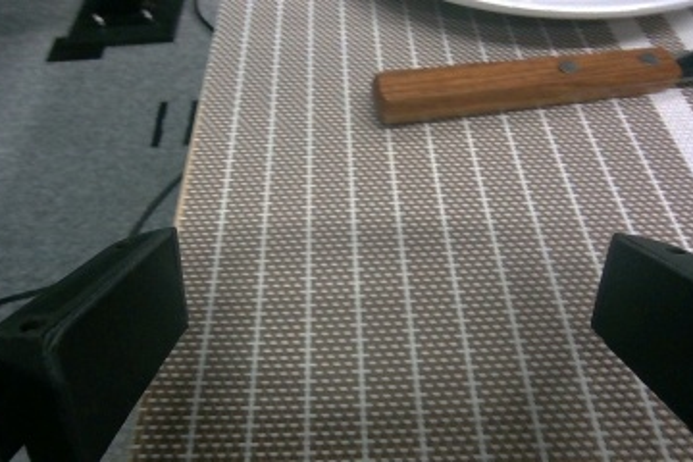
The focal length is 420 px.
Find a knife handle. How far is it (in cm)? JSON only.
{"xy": [520, 81], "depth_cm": 12.7}
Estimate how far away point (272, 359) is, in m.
0.101
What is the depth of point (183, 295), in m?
0.087
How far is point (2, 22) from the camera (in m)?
1.234
